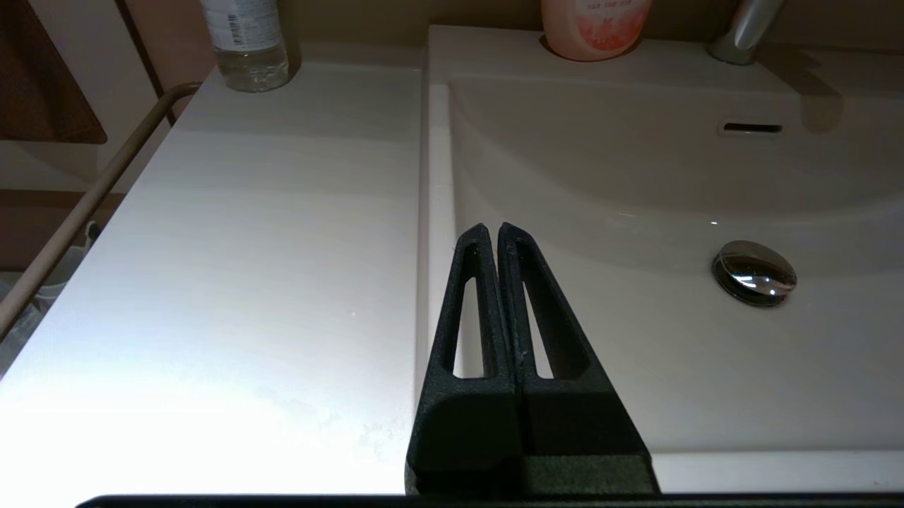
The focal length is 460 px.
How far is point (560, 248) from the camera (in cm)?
41.7
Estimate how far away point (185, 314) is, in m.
0.287
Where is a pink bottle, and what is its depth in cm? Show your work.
Pixel: (591, 27)
Edges: (544, 30), (640, 30)
Size in the image = 640 − 544 = 96 px
Physical size ≈ 9.2 cm
Distance = focal length × physical size ÷ size in the image = 460 × 9.2 ÷ 96 = 44.1 cm
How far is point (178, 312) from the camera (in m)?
0.288
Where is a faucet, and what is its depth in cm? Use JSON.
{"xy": [732, 48], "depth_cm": 44.3}
